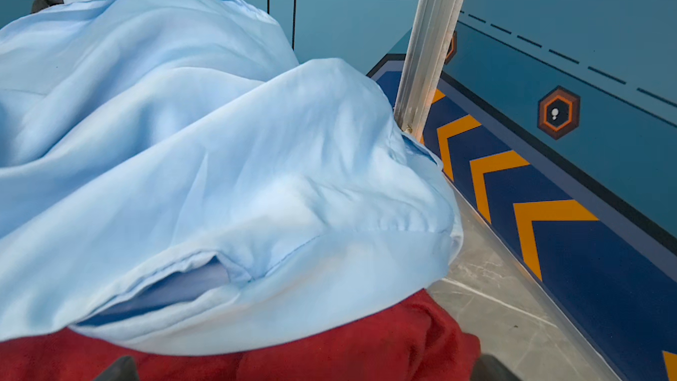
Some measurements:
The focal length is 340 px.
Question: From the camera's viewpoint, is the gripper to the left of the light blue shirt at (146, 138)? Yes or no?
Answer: No.

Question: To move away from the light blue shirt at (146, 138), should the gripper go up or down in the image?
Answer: Down.

